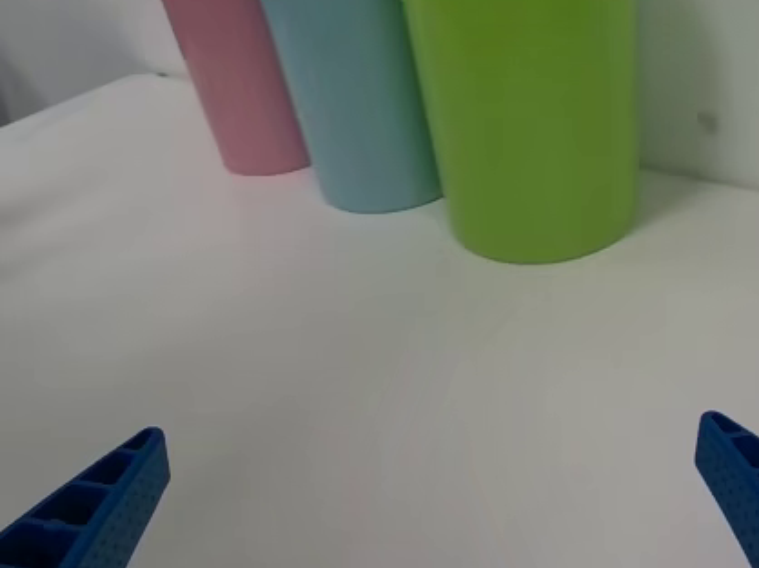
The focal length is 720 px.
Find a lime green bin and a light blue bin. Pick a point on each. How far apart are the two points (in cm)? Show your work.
Lime green bin: at (525, 49), depth ≈ 43.6 cm
Light blue bin: at (335, 9), depth ≈ 52.6 cm
Gap across the image ≈ 13.9 cm
Depth gap = 52.6 - 43.6 = 9.0 cm
Total distance = √(gap across the image² + depth gap²) = √(13.9² + 9.0²) = 16.6 cm
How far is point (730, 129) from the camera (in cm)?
54.8
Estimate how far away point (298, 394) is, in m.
0.445
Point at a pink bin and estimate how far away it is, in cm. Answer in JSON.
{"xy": [213, 6], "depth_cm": 63.8}
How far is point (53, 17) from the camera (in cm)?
131.6
